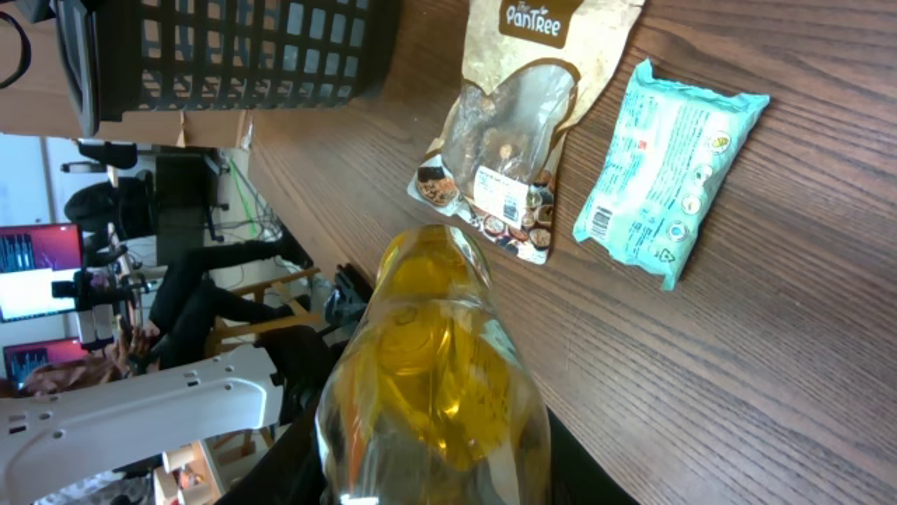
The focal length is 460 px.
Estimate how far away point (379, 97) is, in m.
0.540
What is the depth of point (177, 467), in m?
1.753
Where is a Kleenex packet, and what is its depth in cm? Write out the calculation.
Location: (683, 125)
Edge pixels: (613, 256), (700, 88)
Span in the image = √((700 - 613)² + (256 - 88)²) = 189 px
Physical span ≈ 11.5 cm
Distance = focal length × physical span / span in the image = 460 × 11.5 / 189 = 28.0 cm
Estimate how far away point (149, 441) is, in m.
0.353
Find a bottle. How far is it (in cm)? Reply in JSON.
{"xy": [430, 421], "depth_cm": 6.8}
